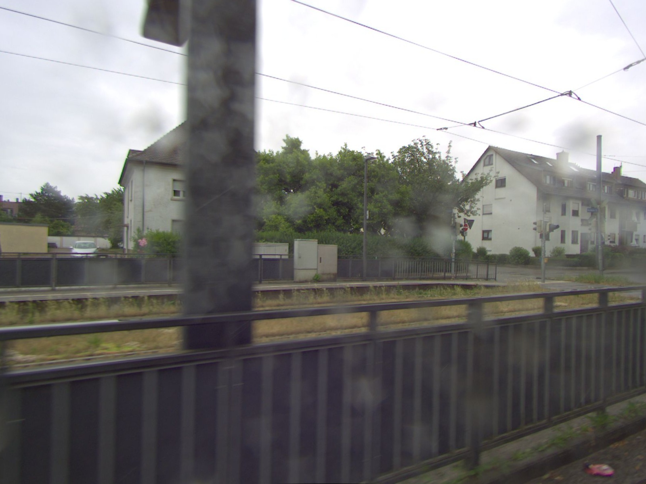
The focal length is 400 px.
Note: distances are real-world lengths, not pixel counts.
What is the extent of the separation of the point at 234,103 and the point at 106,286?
9775 mm

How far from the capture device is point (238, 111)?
5.28 feet

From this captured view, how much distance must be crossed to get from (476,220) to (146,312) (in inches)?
1686

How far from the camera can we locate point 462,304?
31.9ft

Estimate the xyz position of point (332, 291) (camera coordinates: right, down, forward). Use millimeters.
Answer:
(274, 1418, 11768)

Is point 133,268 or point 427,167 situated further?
point 427,167

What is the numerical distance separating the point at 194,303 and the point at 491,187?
4080cm

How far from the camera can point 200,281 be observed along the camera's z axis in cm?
1196

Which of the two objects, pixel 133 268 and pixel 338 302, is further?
pixel 133 268

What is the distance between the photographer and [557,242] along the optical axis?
36.0 m

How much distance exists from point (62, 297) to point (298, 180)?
19246mm

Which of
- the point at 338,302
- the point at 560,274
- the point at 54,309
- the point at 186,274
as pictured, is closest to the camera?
the point at 54,309

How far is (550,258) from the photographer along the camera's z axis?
35.0m

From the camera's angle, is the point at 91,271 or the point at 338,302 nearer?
the point at 338,302

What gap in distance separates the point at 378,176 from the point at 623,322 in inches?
859

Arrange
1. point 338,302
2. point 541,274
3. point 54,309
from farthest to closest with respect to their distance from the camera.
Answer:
point 541,274 → point 338,302 → point 54,309

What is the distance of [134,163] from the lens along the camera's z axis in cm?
2784

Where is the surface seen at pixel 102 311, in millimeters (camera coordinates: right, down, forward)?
(-4665, 1411, 8488)

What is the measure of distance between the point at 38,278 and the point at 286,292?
6.37m

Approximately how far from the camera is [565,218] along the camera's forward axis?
133 ft

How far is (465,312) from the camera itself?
8877mm

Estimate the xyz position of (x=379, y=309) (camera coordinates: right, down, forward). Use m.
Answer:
(1.25, 1.45, 8.81)

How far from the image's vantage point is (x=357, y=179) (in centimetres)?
2474
